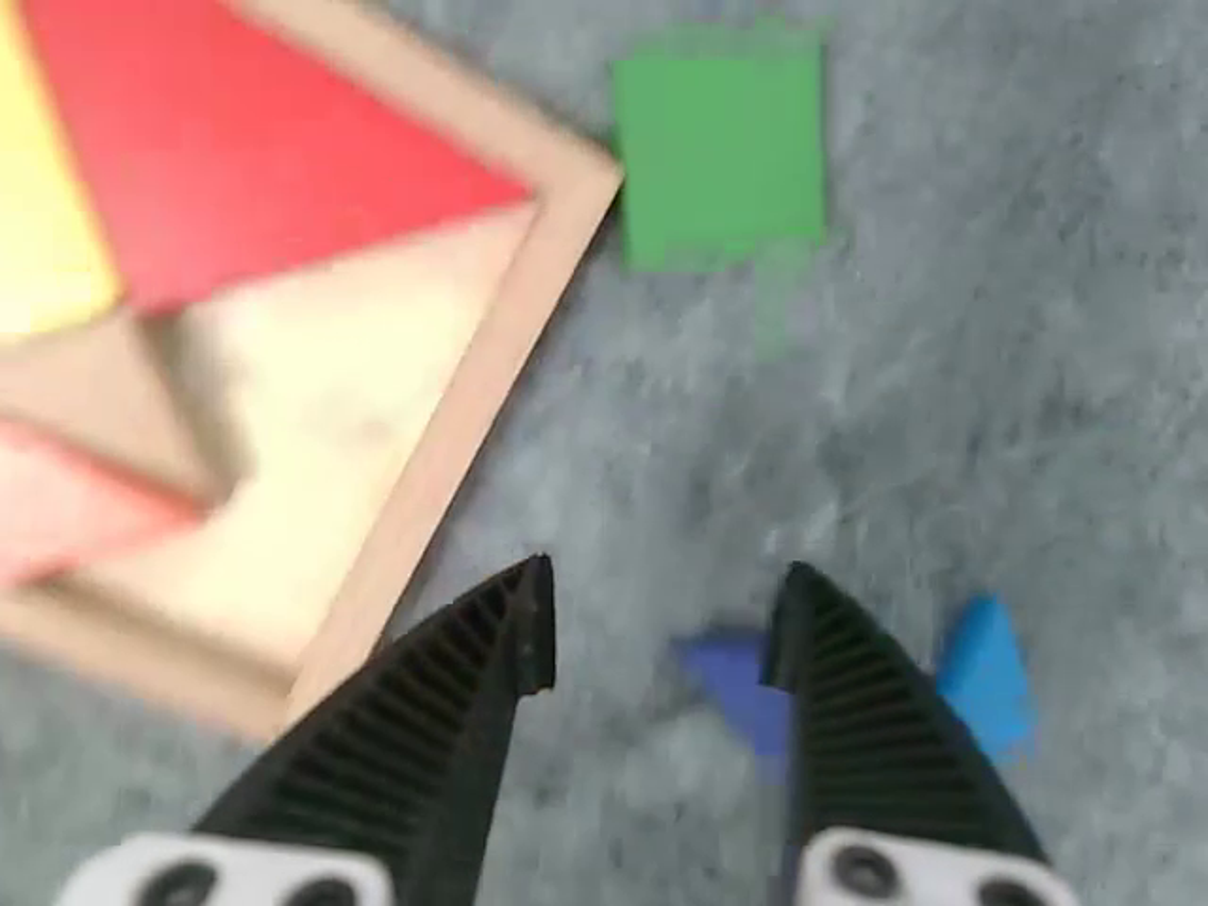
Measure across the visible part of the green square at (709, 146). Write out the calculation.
Physical size: about 3.8 cm
Endpoints: (615, 149), (824, 144)
Size in the image = sqrt((824 - 615)^2 + (149 - 144)^2) = 209 px
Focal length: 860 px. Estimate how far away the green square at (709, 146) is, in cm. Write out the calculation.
Distance from the camera = focal length * physical size / size in the image = 860 * 3.8 / 209 = 15.6 cm
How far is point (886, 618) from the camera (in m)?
0.187
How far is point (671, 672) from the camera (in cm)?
18.3
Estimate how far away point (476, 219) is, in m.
0.151
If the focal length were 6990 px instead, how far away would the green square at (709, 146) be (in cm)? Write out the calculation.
Distance from the camera = focal length * physical size / size in the image = 6990 * 3.8 / 209 = 127.1 cm
